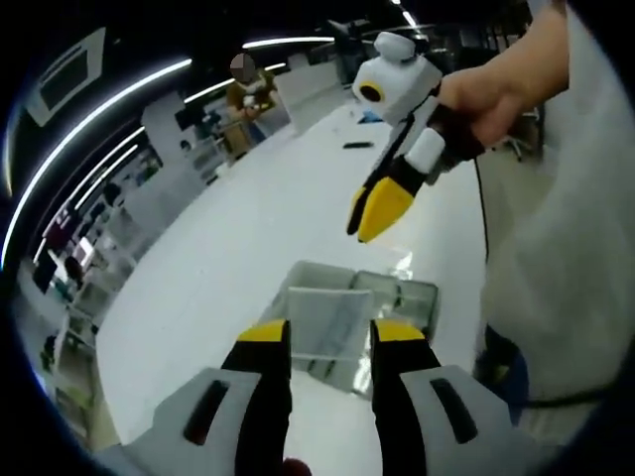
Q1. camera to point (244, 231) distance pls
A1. About 55.6 centimeters.

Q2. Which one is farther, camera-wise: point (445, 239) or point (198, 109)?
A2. Point (198, 109).

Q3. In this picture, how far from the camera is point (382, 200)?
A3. About 13.0 centimeters.

